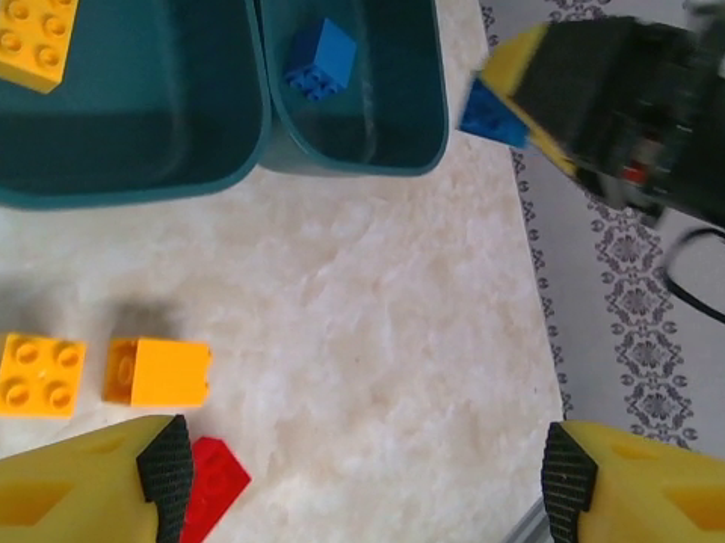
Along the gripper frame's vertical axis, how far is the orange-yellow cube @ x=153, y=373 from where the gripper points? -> Down 0.111 metres.
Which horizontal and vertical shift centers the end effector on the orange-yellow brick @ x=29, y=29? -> Left 0.154 metres and up 0.037 metres.
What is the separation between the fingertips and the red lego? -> 0.246 metres.
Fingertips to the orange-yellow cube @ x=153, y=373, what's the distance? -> 0.214 metres.
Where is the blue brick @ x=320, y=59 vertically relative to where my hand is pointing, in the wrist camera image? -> Up 0.003 metres.
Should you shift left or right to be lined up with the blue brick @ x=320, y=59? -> Left.
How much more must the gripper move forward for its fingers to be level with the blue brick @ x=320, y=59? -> 0.328 metres.
